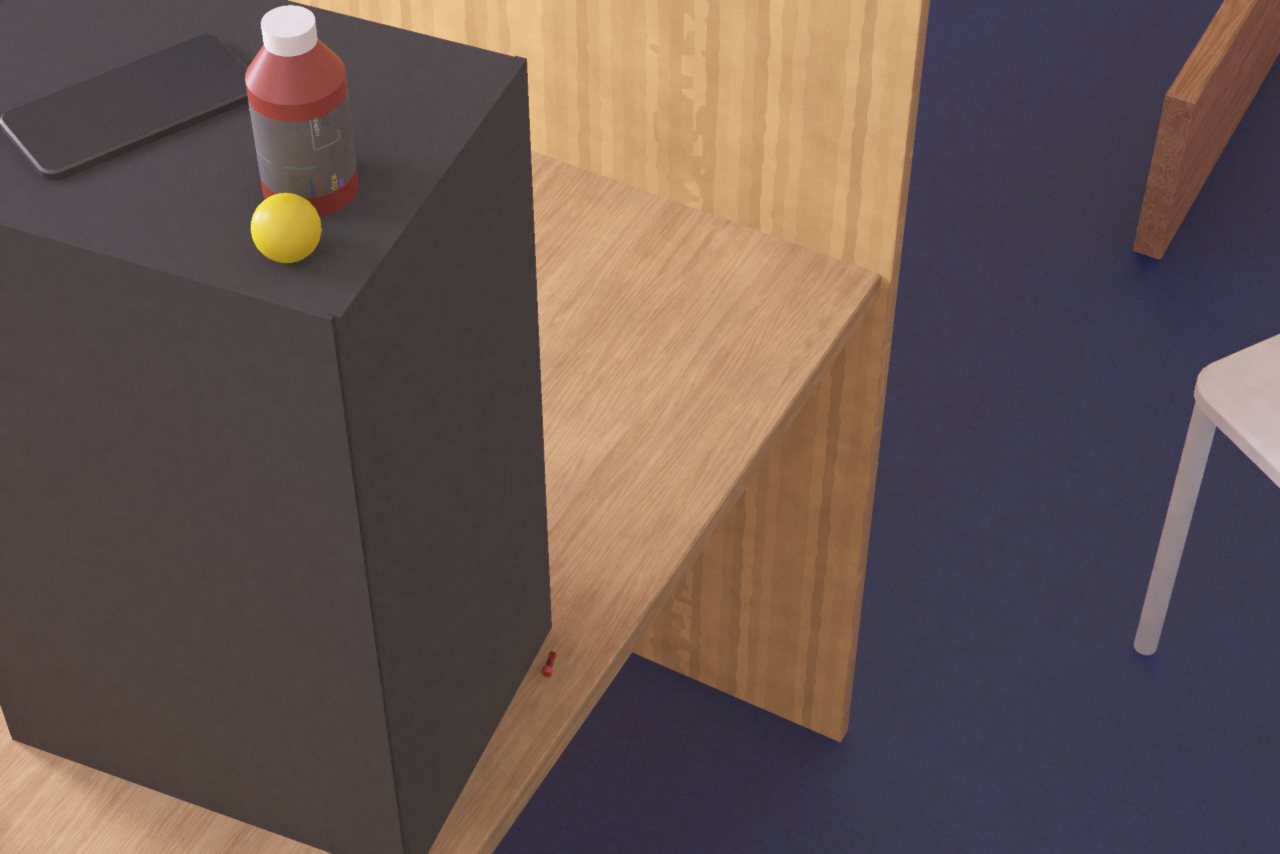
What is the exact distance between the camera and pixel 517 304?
154.5cm

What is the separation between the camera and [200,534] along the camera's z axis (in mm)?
1465

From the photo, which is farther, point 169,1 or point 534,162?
point 534,162

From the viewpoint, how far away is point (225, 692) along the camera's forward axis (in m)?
1.592

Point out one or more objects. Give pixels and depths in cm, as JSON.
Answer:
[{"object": "bottle", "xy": [301, 113], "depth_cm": 127.0}]

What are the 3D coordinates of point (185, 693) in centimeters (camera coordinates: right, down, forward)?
(-32.6, 19.1, 161.5)

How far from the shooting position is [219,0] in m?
1.476

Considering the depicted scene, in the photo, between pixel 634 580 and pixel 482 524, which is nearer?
pixel 482 524

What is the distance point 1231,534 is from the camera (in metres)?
2.910

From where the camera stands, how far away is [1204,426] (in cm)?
248.1

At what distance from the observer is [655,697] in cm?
272.7

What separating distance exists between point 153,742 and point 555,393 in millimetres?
527

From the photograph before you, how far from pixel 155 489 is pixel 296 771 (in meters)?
0.284

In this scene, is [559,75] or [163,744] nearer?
[163,744]

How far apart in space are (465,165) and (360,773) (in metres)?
0.469

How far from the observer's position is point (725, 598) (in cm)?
260.8

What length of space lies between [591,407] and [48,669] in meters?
0.567

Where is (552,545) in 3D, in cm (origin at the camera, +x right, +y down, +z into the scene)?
(-7.4, 10.1, 190.9)
